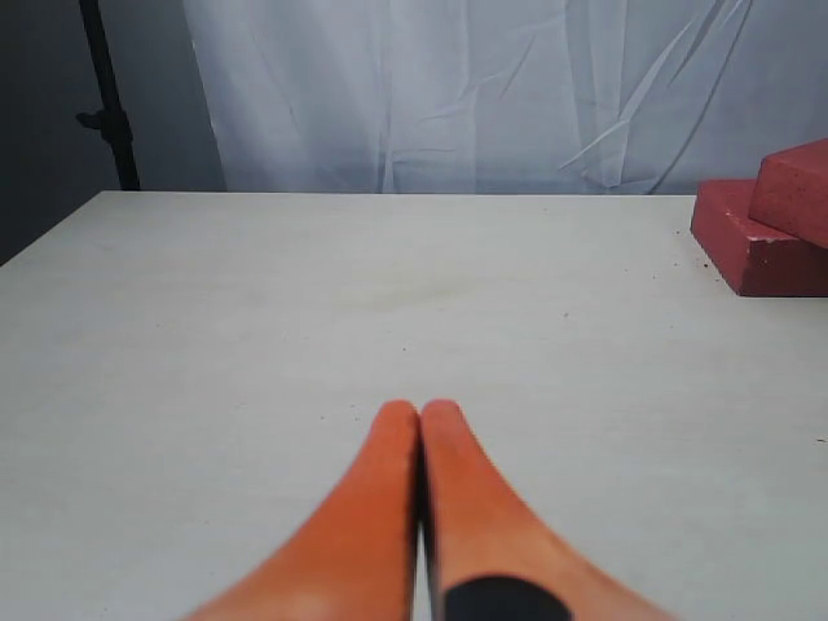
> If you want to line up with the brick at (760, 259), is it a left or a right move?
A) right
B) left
A)
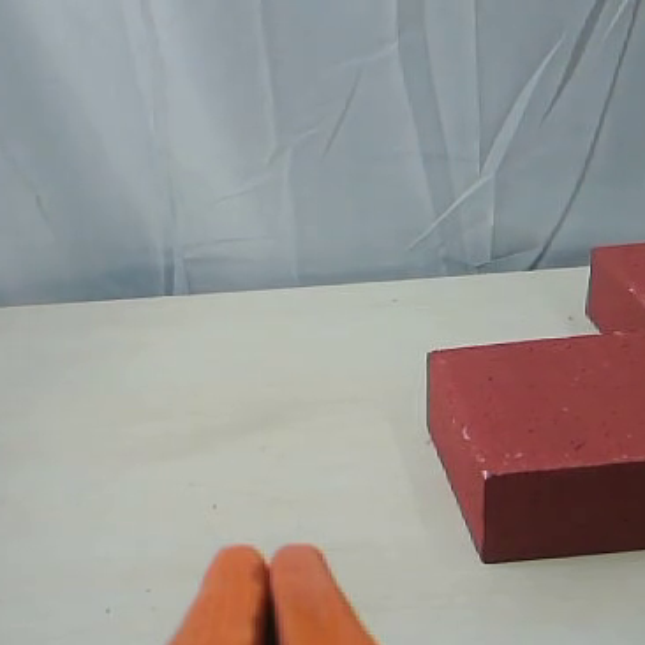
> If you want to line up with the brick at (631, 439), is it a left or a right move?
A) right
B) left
A)
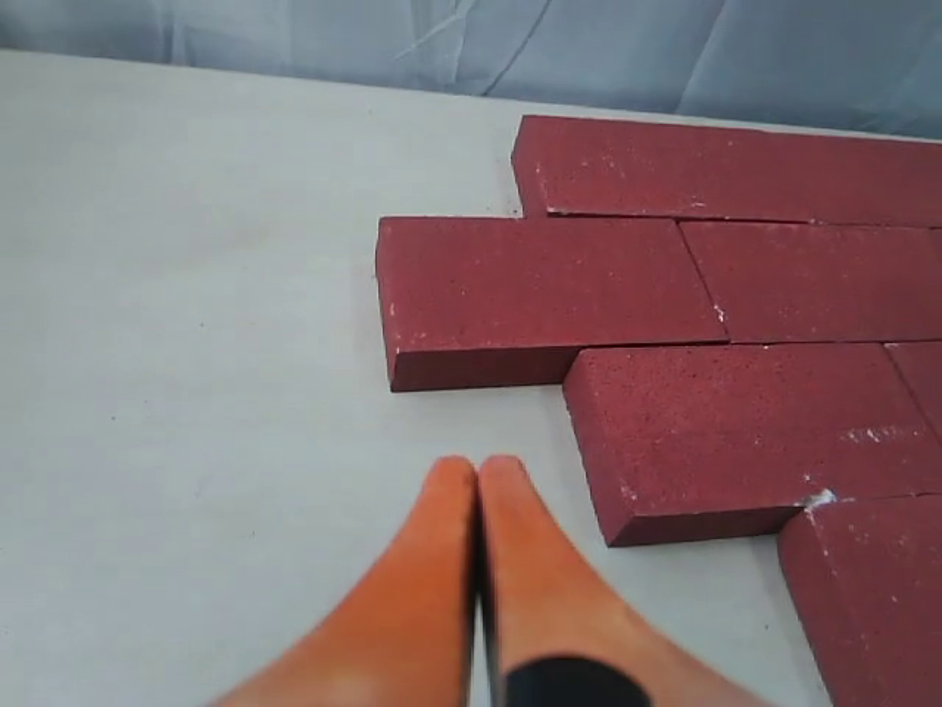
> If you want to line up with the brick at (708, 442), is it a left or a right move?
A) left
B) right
B)
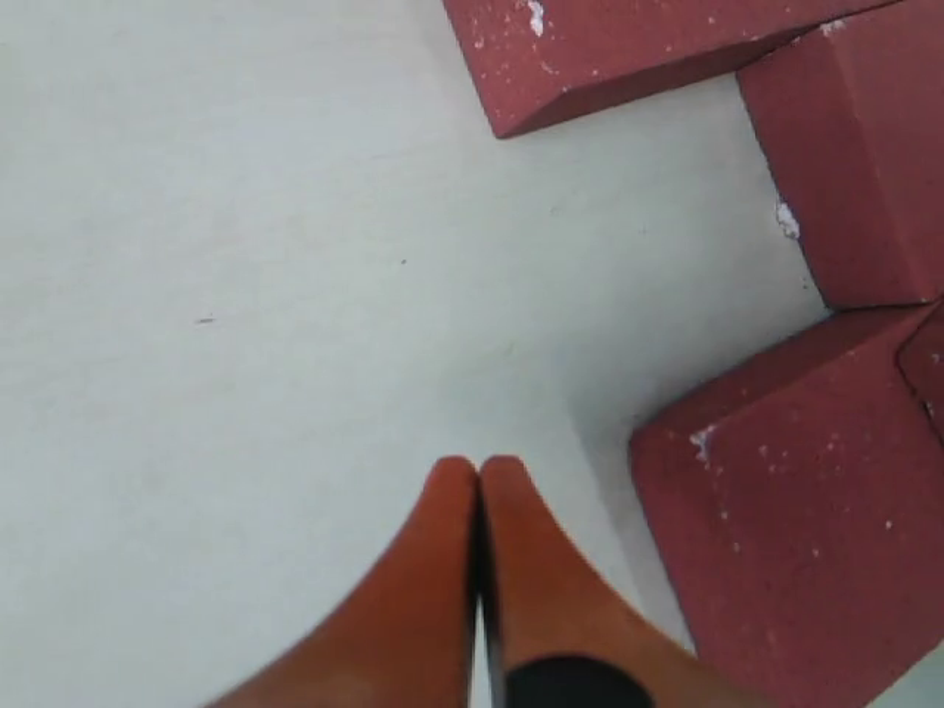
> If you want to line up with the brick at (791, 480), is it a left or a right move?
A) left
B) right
B)
